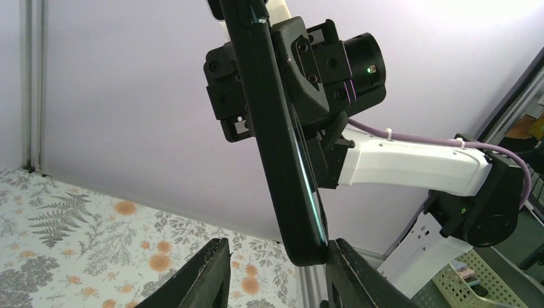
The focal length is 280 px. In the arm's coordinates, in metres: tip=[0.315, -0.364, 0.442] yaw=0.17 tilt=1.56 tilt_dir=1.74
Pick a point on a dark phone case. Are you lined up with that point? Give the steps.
Dark phone case: at (303, 230)
Going straight down, the gripper lands at: (278, 253)
Error right in the picture ≈ 0.004 m
Error up in the picture ≈ 0.002 m
Picture right, in the arm's axes = (cos(yaw), sin(yaw)) = (cos(0.17), sin(0.17)) = (0.986, 0.169)
Picture up, in the arm's axes = (-sin(yaw), cos(yaw)) = (-0.169, 0.986)
Move = error right × picture right + error up × picture up = 0.004 × (0.986, 0.169) + 0.002 × (-0.169, 0.986) = (0.004, 0.003) m
New position = tip + move = (0.315, -0.364) + (0.004, 0.003) = (0.319, -0.361) m
Distance to move = √(0.004² + 0.003²) = 0.005 m
Lined up (within 0.02 m)? 0.005 < 0.02, so yes
